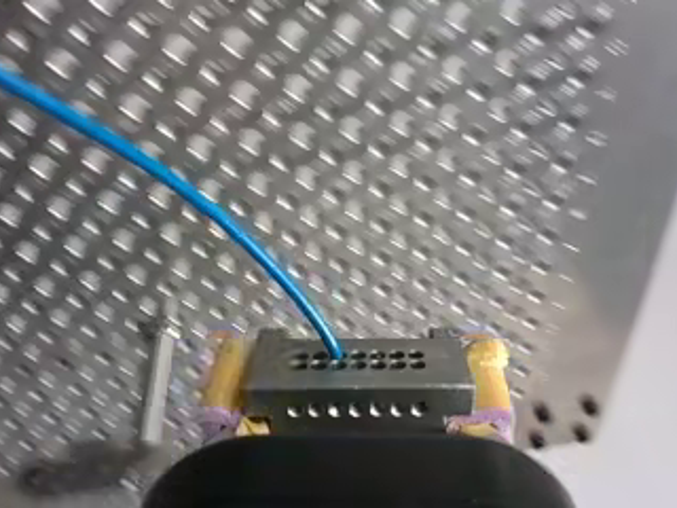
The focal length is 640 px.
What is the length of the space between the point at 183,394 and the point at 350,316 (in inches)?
3.93

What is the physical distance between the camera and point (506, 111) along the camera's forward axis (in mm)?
255

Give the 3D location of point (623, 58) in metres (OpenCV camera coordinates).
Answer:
(0.109, -0.075, 0.245)

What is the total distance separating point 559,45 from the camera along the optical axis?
239mm

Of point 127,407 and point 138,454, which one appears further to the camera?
point 138,454

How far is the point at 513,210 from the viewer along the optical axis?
289 mm

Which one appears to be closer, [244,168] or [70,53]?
[70,53]

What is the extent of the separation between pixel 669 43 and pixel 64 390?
1.035 feet

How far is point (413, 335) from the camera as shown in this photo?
33.6 centimetres

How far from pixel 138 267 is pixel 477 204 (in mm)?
154

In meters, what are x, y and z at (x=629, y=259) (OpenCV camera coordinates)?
(0.145, 0.003, 0.316)

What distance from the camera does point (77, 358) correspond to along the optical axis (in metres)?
0.314

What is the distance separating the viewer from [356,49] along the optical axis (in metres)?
0.232

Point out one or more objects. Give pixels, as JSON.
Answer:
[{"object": "black connector", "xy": [356, 373]}, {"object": "blue cable", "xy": [163, 180]}]

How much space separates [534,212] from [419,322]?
0.082 metres

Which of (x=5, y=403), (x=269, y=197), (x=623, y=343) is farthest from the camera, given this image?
(x=623, y=343)

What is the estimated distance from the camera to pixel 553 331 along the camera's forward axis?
0.347 metres

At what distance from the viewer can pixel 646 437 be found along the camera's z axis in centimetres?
42.9
